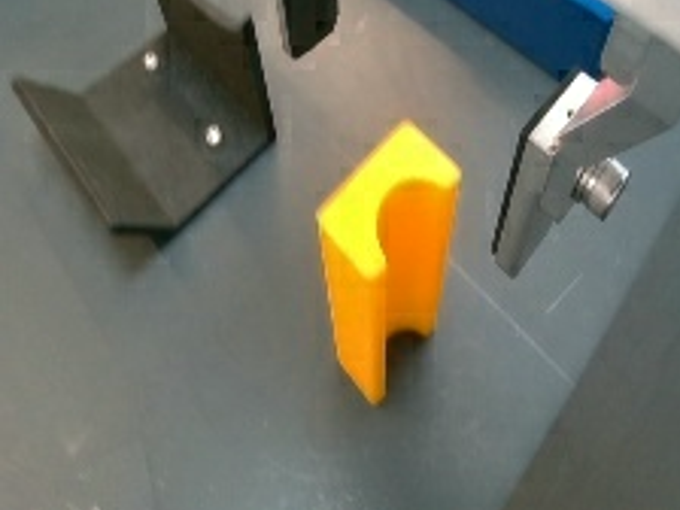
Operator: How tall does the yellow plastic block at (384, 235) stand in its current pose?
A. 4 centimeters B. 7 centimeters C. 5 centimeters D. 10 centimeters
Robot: D
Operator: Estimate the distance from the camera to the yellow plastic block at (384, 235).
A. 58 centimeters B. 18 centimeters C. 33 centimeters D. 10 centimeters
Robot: B
